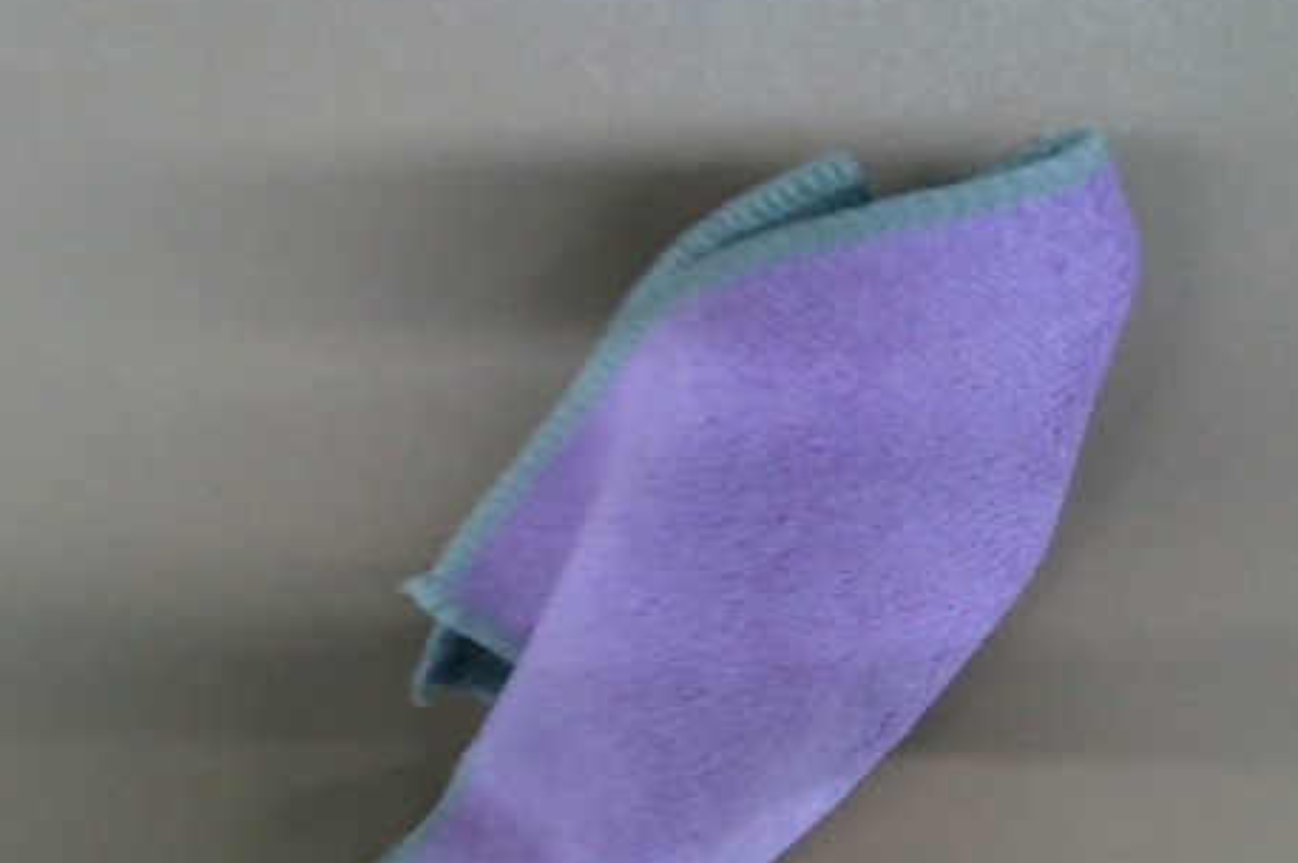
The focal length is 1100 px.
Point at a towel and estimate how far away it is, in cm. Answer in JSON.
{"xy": [782, 503], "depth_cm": 19.9}
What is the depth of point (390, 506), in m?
0.23
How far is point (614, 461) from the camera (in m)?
0.21
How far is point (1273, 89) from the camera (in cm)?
18.7
